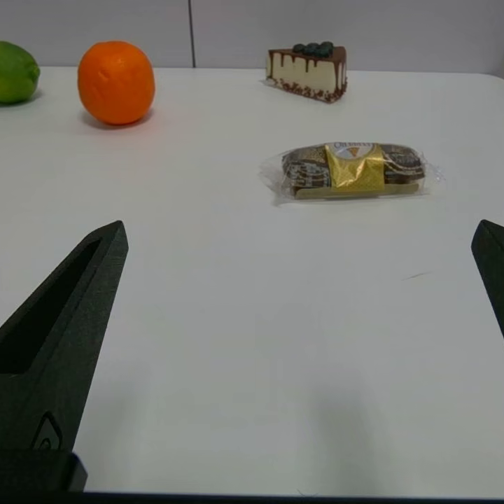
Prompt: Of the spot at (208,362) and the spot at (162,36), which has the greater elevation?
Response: spot at (162,36)

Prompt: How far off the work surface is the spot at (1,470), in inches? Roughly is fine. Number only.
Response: 5

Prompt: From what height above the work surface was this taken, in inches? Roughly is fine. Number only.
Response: 7

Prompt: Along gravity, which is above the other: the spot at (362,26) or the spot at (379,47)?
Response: spot at (362,26)

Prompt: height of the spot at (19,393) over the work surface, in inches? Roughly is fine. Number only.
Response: 5

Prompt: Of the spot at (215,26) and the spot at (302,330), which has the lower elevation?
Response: spot at (302,330)

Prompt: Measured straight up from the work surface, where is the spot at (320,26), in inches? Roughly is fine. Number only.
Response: 2

